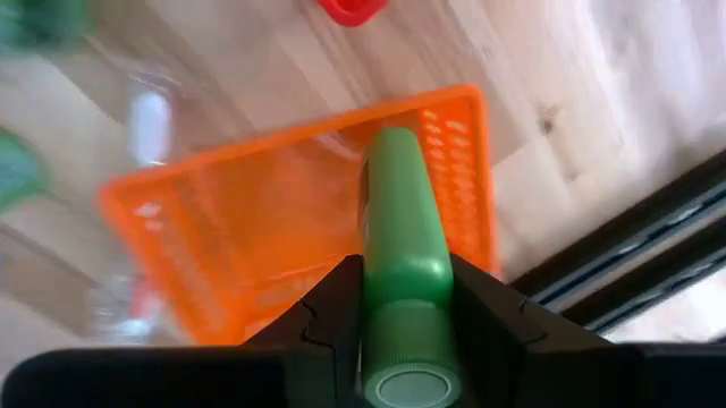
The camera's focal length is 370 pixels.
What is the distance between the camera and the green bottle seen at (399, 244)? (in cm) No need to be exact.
9

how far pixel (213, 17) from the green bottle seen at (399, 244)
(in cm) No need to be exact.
14

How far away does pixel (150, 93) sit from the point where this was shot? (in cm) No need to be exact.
16

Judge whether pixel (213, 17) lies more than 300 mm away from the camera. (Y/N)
N

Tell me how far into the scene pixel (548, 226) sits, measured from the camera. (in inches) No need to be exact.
10

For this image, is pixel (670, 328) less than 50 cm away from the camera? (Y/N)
Y

